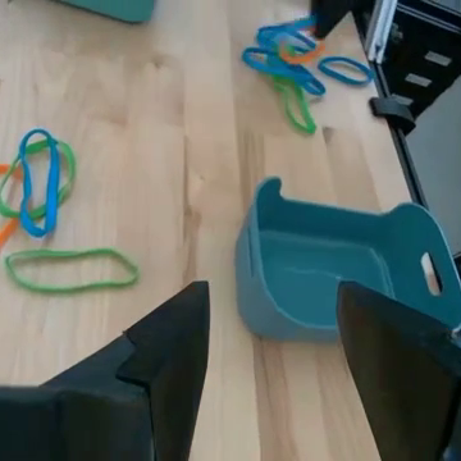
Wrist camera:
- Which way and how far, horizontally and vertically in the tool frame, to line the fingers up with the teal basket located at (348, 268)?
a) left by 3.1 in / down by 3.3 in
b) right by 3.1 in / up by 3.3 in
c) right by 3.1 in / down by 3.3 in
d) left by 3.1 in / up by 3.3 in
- c
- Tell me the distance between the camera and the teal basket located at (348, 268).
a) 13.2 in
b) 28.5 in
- a
